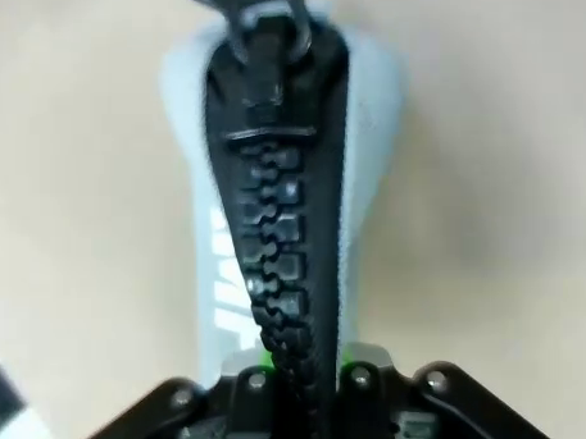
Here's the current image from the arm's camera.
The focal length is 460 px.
Is the spot at pixel (518, 184) out past 400 mm from the camera? (Y/N)
N

Depth-wise, the spot at pixel (36, 426) or the spot at pixel (173, 205): which comes first?
The spot at pixel (173, 205)

Of the spot at pixel (476, 421) and the spot at pixel (467, 54), is the latter farther from the camera? (Y/N)
Y

